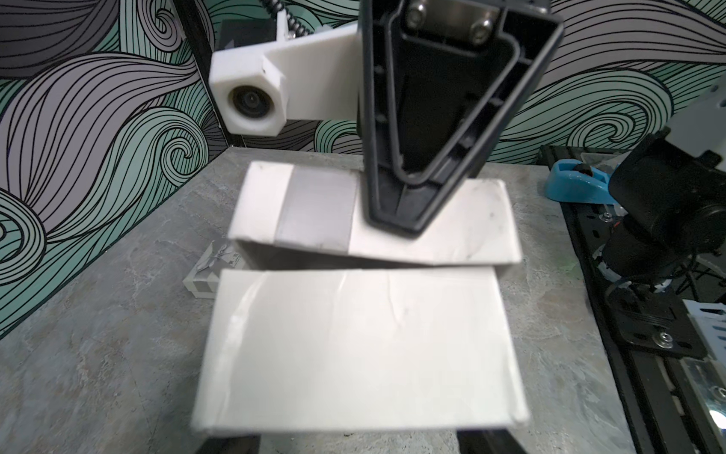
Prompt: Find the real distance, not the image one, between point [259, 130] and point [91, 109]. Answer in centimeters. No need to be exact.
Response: 54 cm

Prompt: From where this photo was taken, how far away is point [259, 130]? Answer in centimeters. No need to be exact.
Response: 16 cm

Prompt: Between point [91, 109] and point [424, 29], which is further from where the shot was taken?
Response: point [91, 109]

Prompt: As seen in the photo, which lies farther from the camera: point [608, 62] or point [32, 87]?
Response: point [608, 62]

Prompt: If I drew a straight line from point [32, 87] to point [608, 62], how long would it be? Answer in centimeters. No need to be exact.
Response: 90 cm

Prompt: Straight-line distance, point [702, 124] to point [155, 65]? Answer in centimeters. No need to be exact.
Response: 81 cm

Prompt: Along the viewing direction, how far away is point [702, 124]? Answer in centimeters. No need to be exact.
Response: 24 cm

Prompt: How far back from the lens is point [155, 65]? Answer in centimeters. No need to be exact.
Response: 59 cm

